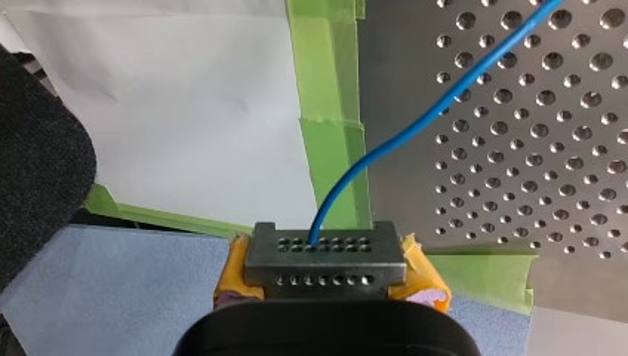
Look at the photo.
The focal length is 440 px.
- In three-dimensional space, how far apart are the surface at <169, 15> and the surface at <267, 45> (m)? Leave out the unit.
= 0.069
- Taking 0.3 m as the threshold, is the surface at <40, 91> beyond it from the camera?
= Yes
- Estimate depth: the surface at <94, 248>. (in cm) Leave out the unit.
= 50.1
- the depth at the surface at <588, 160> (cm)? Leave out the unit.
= 24.4
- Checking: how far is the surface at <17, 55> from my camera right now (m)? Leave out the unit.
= 0.385
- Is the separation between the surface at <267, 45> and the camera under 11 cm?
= No
